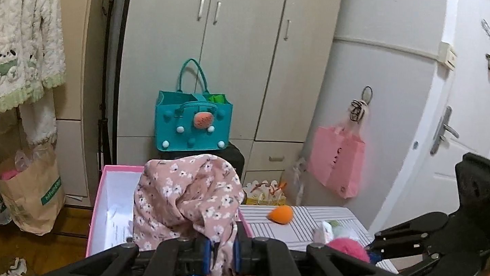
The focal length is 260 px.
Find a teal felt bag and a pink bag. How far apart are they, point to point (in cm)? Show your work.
Teal felt bag: pixel (189, 122), depth ≈ 94.8 cm
Pink bag: pixel (337, 156), depth ≈ 109.7 cm
Gap across the image ≈ 67.0 cm
Depth gap = 109.7 - 94.8 = 14.9 cm
Total distance = √(gap across the image² + depth gap²) = √(67.0² + 14.9²) = 68.6 cm
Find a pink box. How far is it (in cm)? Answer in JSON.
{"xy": [113, 209], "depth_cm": 43.3}
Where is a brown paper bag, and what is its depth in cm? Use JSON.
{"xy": [33, 196], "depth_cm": 83.0}
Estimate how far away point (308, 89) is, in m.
1.26
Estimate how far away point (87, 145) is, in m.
1.18
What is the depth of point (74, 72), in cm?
95.8
